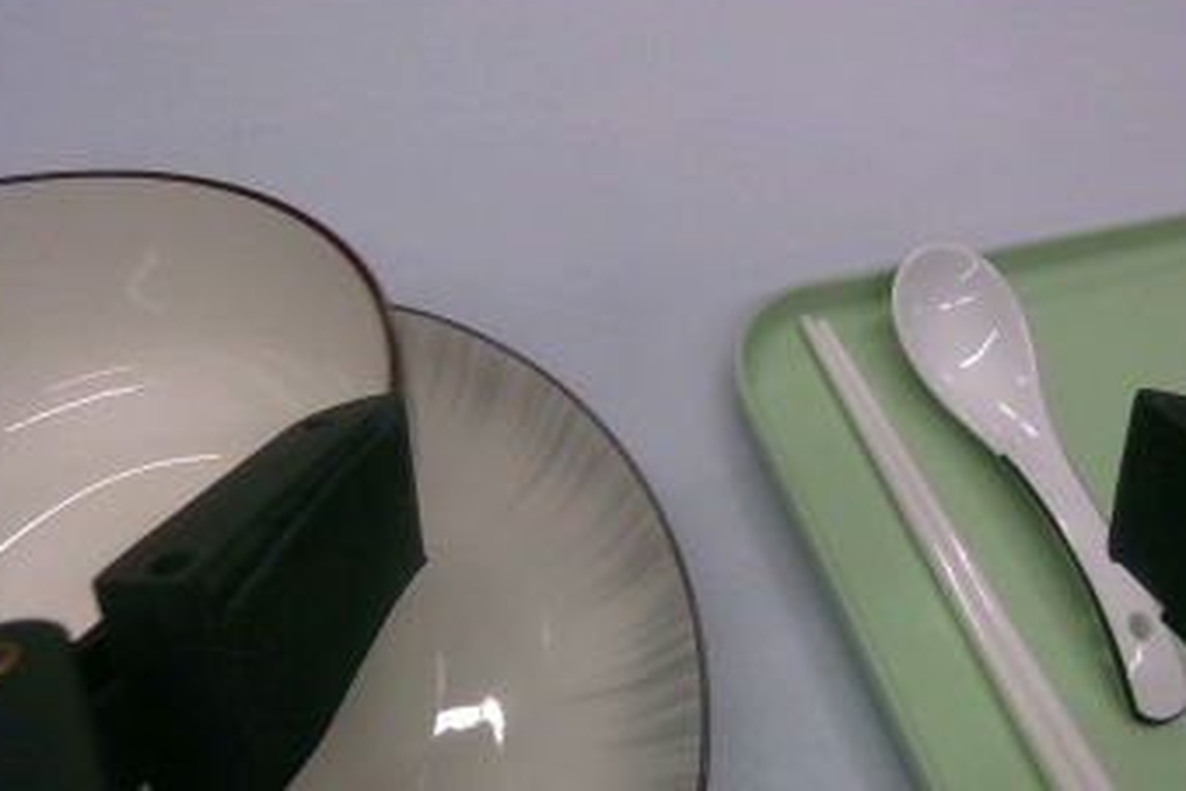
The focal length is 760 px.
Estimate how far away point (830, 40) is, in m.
0.342
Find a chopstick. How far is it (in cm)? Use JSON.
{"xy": [1058, 747], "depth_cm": 16.7}
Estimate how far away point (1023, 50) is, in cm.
36.4
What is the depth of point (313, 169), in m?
0.246
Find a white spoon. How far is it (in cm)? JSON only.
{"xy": [960, 316], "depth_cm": 22.5}
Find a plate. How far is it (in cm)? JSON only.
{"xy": [526, 687], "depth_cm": 15.4}
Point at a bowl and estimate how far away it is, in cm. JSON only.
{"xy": [166, 309], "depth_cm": 15.4}
